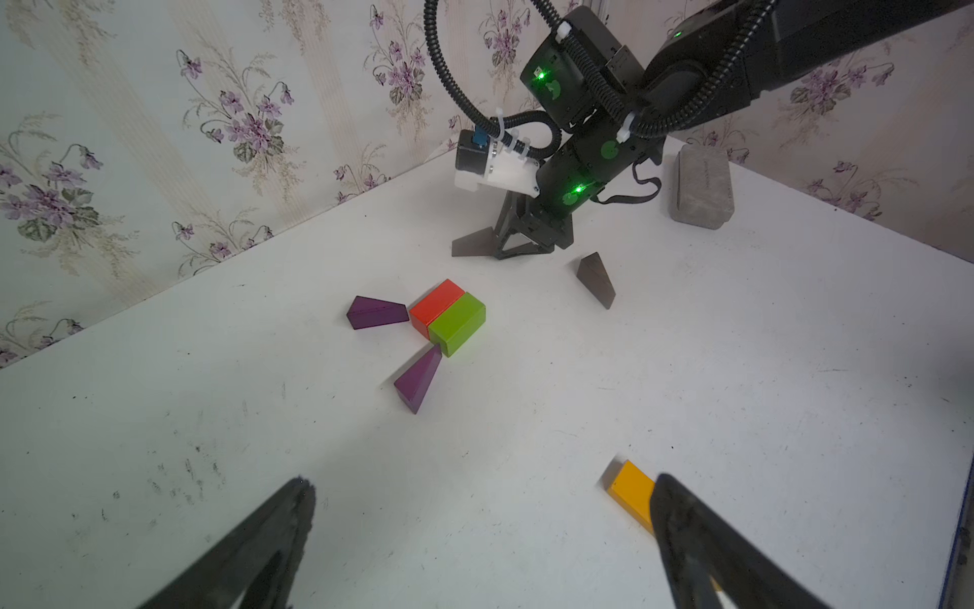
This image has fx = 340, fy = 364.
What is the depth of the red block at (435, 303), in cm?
36.9
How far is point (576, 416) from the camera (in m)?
0.330
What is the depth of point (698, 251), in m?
0.459
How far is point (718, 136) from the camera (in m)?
0.659
